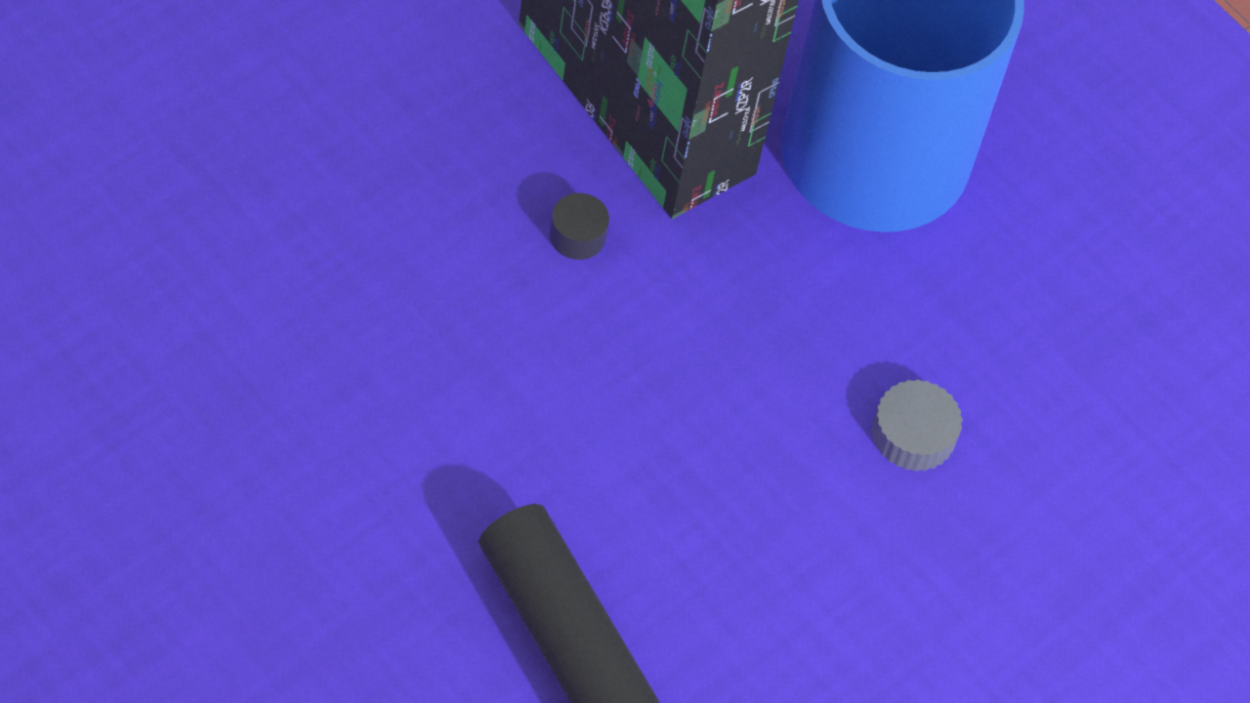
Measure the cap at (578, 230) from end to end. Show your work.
True size ≈ 2.3 cm
Opposite edges: (574, 259), (584, 193)
Size in the image = √((584 − 574)² + (259 − 193)²) = 67 px
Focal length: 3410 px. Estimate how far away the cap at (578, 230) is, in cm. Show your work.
Depth = focal length × true size ÷ size in the image = 3410 × 2.3 ÷ 67 = 117.1 cm
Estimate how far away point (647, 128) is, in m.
1.173
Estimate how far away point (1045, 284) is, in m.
1.195
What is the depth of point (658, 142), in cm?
117.1
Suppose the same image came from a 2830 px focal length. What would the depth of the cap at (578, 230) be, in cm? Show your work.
Depth = focal length × true size ÷ size in the image = 2830 × 2.3 ÷ 67 = 97.1 cm
